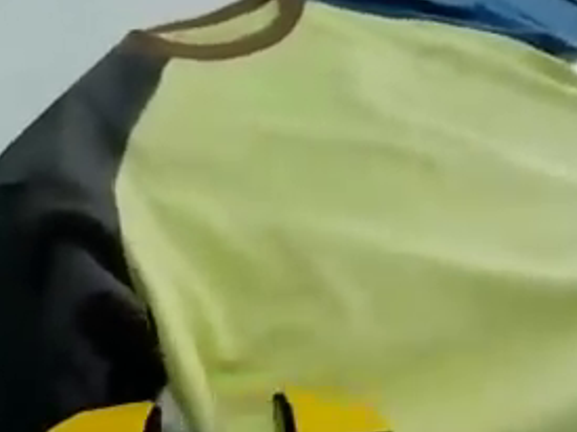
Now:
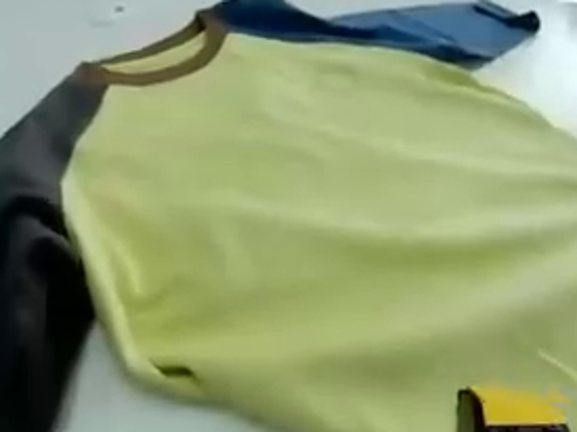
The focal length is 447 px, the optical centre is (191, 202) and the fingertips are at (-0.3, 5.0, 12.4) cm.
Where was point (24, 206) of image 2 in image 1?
[67, 215]
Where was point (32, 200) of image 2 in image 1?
[78, 207]
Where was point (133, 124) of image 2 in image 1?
[201, 111]
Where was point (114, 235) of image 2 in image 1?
[186, 262]
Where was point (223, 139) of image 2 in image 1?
[317, 134]
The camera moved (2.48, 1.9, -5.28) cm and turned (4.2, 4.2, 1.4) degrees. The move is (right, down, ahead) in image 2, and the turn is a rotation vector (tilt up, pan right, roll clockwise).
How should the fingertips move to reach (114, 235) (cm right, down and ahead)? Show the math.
In image 1: (186, 262)
Lens distortion: small
Corrected for the turn = (186, 262) rotated by (-4.2, -4.2, -1.4) degrees = (155, 297)
Shift in y = 297 - 235 = 62 px
Pixels from centre = 297 - 202 = 95 px
Depth = (focal length * move down - pixels from centre * move ahead) / shift = (447 * 1.9 - 95 * (-5.28)) / 62 = (849.3 - (-501.6)) / 62 = 1350.9 / 62 = 21.8 cm
Right of the camera = (x - centre x) * depth / focal length = (114 - 191) * 21.8 / 447 = -3.8 cm
Down from the camera = (y - centre y) * depth / focal length = (235 - 202) * 21.8 / 447 = 1.6 cm
Offset = (right, down, depth) - fingertips = (-3.8, 1.6, 21.8) - (-0.3, 5.0, 12.4) = (-3.5, -3.4, 9.4) cm
Between the fingers? no
